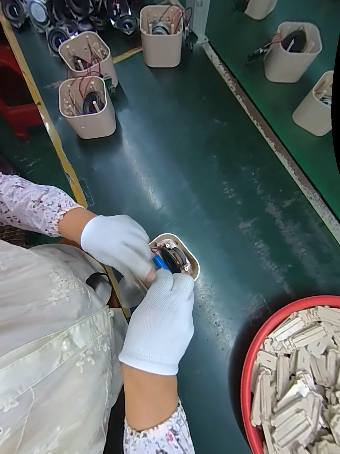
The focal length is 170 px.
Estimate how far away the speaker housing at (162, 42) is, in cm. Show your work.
Opposite edges: (161, 4), (161, 68)
Real span: about 14.3 cm
Span in pixels = 68 - 4 = 64 px
Distance = focal length * real span / span in pixels = 170 * 14.3 / 64 = 38.0 cm
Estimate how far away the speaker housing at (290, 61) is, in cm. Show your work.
Opposite edges: (292, 21), (292, 83)
Real span: about 14.2 cm
Span in pixels = 83 - 21 = 62 px
Distance = focal length * real span / span in pixels = 170 * 14.2 / 62 = 38.9 cm
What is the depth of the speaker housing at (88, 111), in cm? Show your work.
Opposite edges: (87, 76), (87, 139)
Real span: about 13.0 cm
Span in pixels = 139 - 76 = 63 px
Distance = focal length * real span / span in pixels = 170 * 13.0 / 63 = 35.1 cm
